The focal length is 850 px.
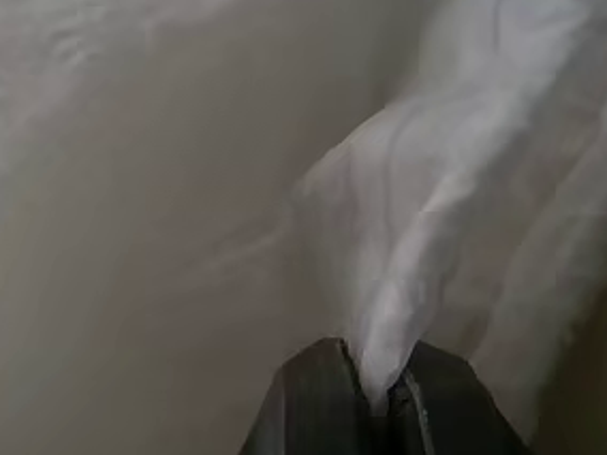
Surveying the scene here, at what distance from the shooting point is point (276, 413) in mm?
76

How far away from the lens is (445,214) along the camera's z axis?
86 millimetres

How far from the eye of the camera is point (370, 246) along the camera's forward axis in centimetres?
9.8

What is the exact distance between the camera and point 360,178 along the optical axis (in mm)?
101

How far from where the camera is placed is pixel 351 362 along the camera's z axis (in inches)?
3.23

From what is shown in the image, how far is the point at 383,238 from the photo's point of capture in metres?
0.096

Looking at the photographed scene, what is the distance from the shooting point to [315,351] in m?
0.084

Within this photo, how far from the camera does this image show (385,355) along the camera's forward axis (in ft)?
0.267

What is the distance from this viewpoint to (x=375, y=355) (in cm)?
8.2
